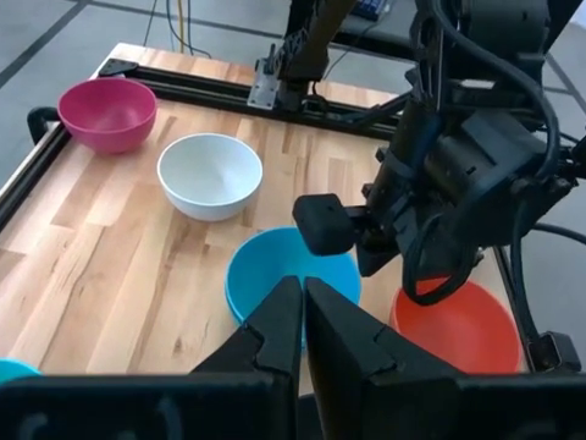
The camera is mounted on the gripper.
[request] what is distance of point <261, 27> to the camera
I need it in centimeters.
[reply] 287.1 cm
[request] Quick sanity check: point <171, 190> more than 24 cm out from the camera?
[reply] Yes
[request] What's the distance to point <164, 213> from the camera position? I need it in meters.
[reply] 0.581 m
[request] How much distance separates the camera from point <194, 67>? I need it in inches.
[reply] 33.3 in
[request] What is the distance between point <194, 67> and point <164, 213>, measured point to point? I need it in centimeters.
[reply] 41.6 cm
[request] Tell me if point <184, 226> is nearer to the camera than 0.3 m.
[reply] No
